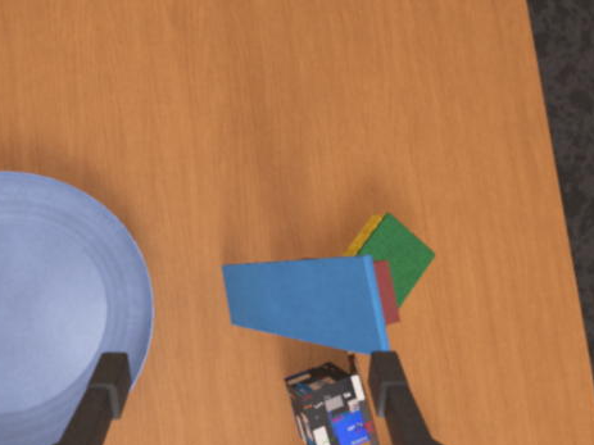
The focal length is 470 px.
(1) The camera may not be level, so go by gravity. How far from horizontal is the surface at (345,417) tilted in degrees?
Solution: 0
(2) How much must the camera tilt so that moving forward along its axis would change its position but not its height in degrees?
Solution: 73
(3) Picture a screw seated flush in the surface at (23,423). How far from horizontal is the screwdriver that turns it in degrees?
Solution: 72
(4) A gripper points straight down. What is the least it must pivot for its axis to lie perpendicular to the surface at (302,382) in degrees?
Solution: 90
